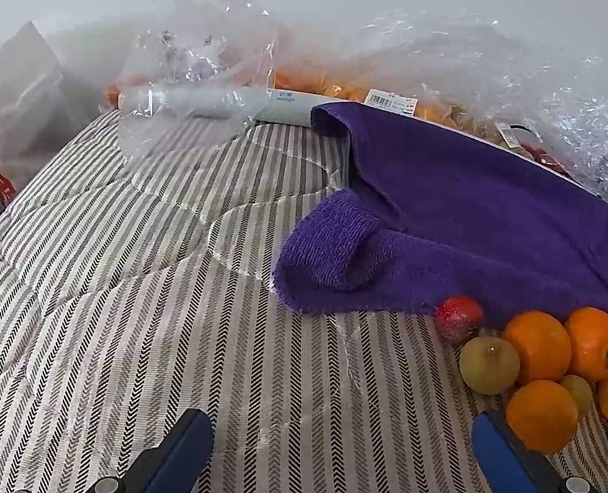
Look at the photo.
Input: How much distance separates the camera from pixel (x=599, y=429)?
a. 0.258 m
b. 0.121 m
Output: b
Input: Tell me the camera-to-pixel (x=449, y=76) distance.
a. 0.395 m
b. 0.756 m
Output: a
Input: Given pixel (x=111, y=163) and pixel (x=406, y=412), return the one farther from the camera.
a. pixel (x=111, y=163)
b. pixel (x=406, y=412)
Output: a
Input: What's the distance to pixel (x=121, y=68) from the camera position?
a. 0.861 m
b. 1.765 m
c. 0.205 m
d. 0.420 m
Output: d
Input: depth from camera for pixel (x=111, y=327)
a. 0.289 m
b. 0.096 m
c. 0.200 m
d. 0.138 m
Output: d
